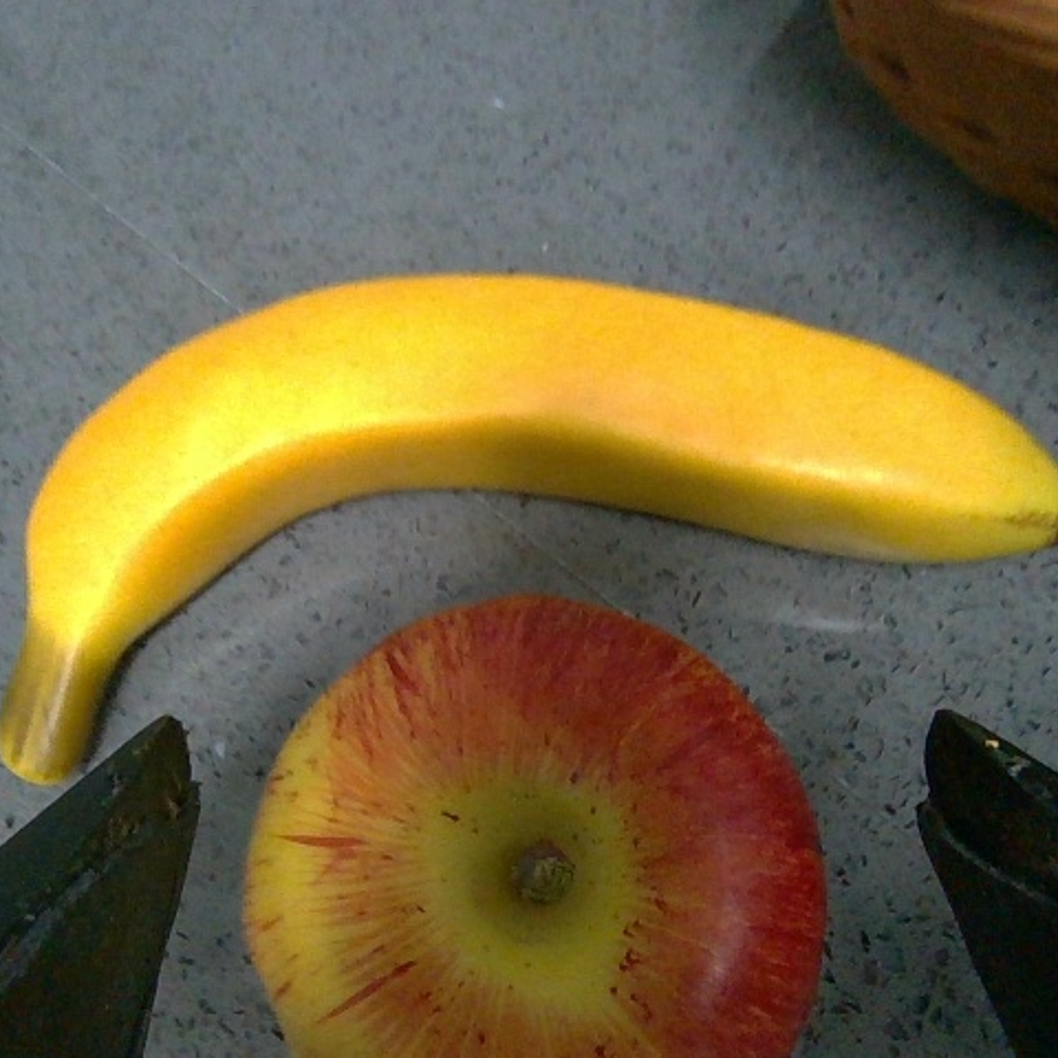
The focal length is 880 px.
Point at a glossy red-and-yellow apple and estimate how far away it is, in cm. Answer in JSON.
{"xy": [536, 838], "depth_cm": 9.2}
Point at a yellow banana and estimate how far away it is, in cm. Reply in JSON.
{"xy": [704, 413], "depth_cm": 14.8}
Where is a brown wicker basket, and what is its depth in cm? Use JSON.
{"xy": [1041, 93], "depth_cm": 14.1}
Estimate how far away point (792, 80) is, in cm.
22.6
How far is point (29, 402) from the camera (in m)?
0.21
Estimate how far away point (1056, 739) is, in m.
0.15
